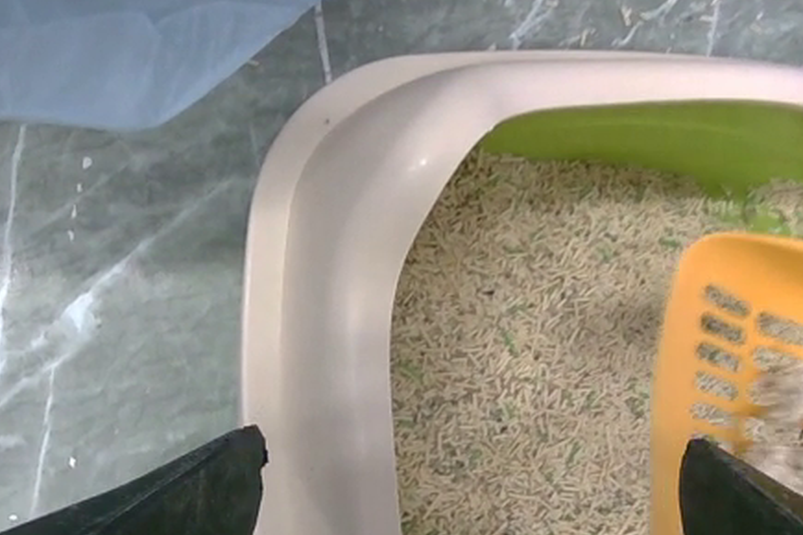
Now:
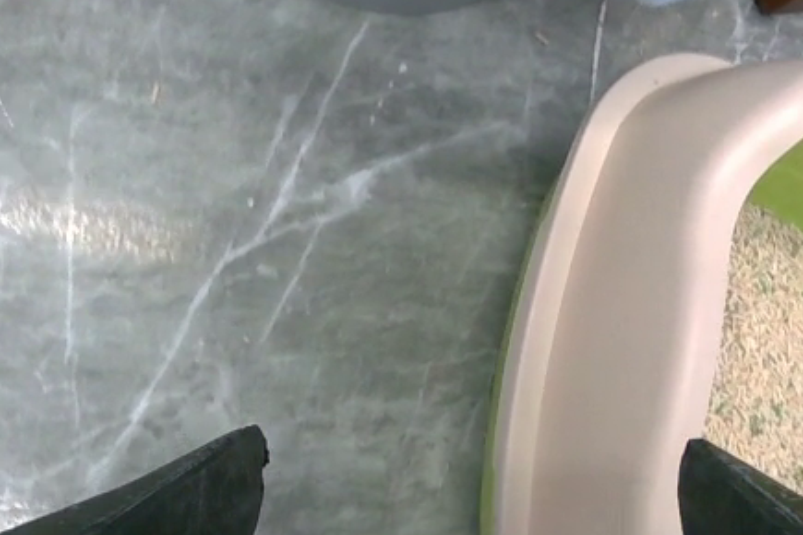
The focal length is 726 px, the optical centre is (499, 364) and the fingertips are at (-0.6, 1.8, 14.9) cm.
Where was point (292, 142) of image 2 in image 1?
out of view
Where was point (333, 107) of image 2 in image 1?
[19, 239]
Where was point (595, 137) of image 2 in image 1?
[266, 215]
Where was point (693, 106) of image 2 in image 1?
[352, 151]
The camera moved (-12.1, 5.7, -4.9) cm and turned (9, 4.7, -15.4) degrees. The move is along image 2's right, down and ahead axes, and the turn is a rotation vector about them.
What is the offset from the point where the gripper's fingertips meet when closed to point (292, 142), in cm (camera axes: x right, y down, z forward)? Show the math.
Match in image 1: out of view, so can't triangulate
Estimated depth ≈ 31.2 cm
Right of the camera = (x - centre x) · depth / focal length = (292 - 499) · 31.2 / 726 = -8.9 cm
Down from the camera = (y - centre y) · depth / focal length = (142 - 364) · 31.2 / 726 = -9.5 cm
From the fingertips = (right, down, depth) - fingertips = (-8.9, -9.5, 31.2) - (-0.6, 1.8, 14.9) = (-8.3, -11.3, 16.3) cm
Would closing now pinch that exact spot? no
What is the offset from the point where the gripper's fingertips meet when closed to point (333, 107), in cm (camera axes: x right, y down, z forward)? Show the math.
Match in image 1: (19, 239)
Lens distortion: small
Without the rotation = (19, 239) rotated by (-9, -4.7, 15.4) degrees = (-17, 215)
Parallax in x = -17 - 333 = -350 px
Pixels from centre = -17 - 499 = -516 px
Depth = (focal length · move right - pixels from centre · move ahead) / parallax = (726 · (-12.1) - (-516) · (-4.9)) / (-350) = (-8784.6 - 2528.4) / (-350) = -11313 / (-350) = 32.3 cm
Right of the camera = (x - centre x) · depth / focal length = (333 - 499) · 32.3 / 726 = -7.4 cm
Down from the camera = (y - centre y) · depth / focal length = (107 - 364) · 32.3 / 726 = -11.4 cm
From the fingertips = (right, down, depth) - fingertips = (-7.4, -11.4, 32.3) - (-0.6, 1.8, 14.9) = (-6.8, -13.2, 17.4) cm
Would closing now pinch that exact spot? no
